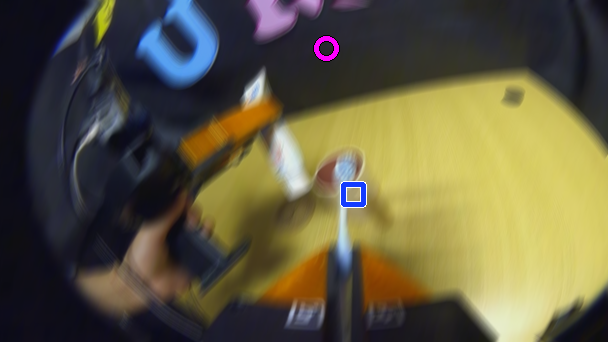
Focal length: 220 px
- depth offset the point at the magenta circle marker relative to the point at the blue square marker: 18 centimeters
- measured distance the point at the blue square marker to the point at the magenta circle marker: 41 centimeters
